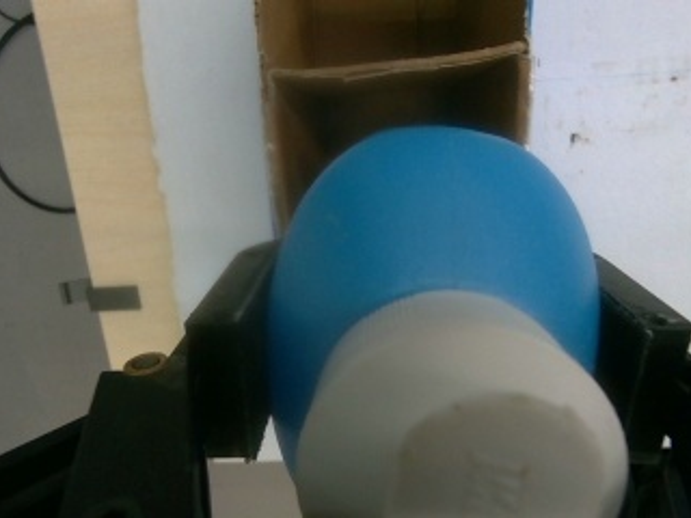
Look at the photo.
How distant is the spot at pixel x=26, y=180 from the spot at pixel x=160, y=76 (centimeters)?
96

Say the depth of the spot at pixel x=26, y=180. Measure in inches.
43

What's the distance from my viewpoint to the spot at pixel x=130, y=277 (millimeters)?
406

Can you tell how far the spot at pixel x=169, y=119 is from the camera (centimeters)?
36

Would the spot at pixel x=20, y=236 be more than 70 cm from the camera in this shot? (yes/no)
Yes

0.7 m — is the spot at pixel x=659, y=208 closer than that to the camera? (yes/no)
Yes

